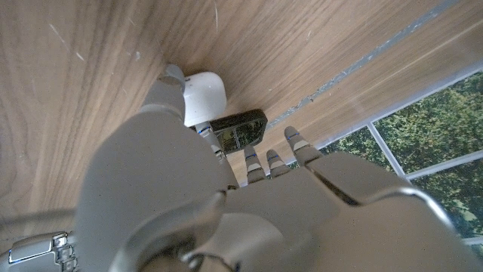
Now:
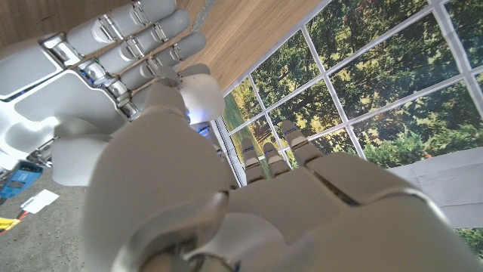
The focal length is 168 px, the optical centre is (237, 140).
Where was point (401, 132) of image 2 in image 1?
out of view
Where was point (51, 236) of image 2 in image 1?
out of view
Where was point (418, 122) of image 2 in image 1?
out of view
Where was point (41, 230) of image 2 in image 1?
out of view
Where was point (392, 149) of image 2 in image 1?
out of view
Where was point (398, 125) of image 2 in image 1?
out of view
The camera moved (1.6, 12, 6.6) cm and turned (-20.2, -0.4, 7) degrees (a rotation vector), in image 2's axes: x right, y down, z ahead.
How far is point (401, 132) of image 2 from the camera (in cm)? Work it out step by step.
In image 1: out of view, so can't triangulate
Estimated depth ≈ 36.6 cm
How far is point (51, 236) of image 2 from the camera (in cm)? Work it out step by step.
In image 1: out of view, so can't triangulate
Estimated depth ≈ 56.7 cm
